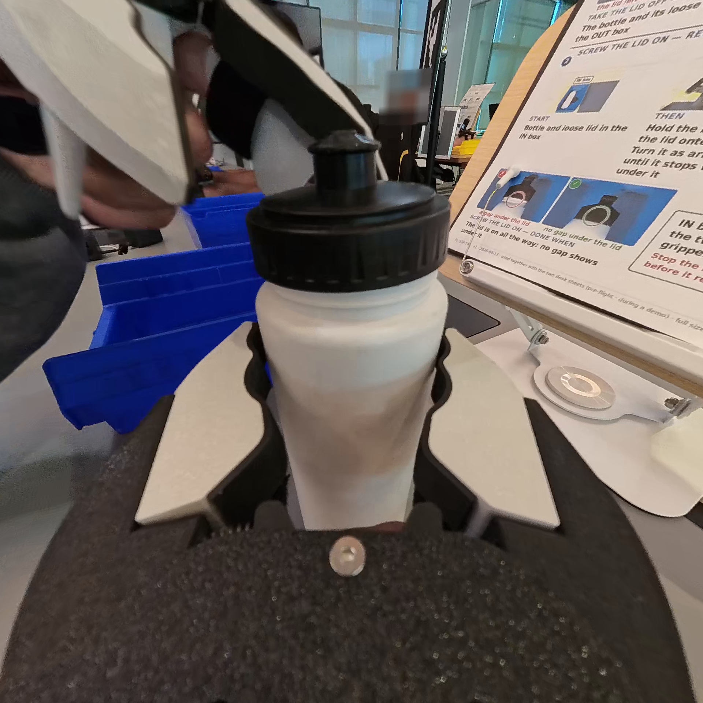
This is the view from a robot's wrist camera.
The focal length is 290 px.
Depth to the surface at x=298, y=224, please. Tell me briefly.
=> The surface at x=298, y=224 is at a depth of 7.6cm.
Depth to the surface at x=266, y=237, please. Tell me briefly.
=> The surface at x=266, y=237 is at a depth of 7.9cm.
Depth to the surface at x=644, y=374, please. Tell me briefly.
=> The surface at x=644, y=374 is at a depth of 34.0cm.
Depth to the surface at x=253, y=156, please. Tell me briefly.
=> The surface at x=253, y=156 is at a depth of 14.0cm.
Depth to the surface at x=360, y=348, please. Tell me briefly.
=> The surface at x=360, y=348 is at a depth of 8.7cm.
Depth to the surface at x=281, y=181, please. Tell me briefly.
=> The surface at x=281, y=181 is at a depth of 14.2cm.
